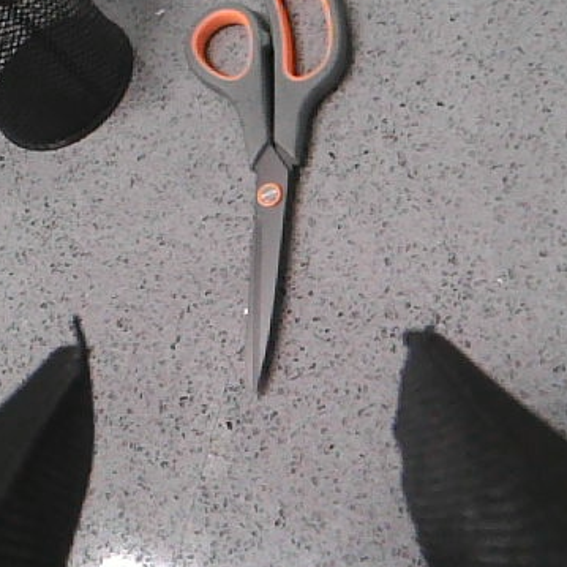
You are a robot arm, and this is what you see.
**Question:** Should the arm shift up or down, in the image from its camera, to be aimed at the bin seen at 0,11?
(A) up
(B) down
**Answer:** A

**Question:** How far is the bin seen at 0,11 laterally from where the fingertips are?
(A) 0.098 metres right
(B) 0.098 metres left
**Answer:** B

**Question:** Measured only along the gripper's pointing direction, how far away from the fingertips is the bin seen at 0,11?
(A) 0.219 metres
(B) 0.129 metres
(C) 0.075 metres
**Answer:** A

